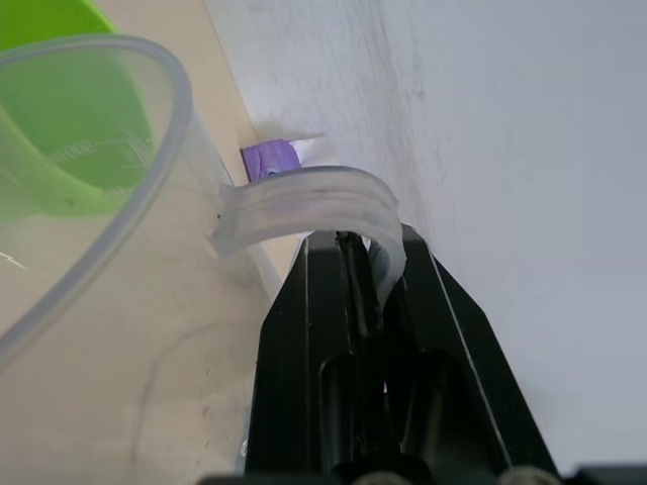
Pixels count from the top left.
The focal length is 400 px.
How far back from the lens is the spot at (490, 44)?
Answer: The spot at (490, 44) sits about 20.1 inches away.
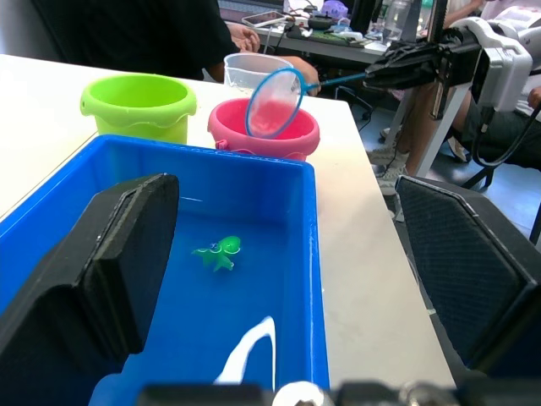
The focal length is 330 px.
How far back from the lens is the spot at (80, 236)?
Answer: The spot at (80, 236) sits about 2.4 inches away.
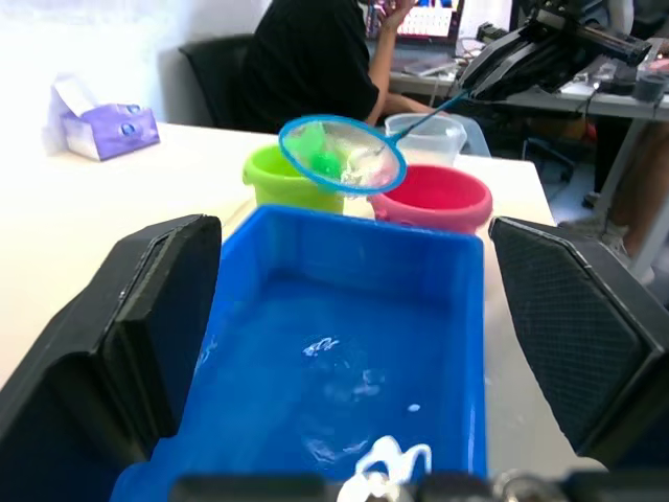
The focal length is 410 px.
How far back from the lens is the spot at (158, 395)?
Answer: The spot at (158, 395) sits about 2.5 inches away.
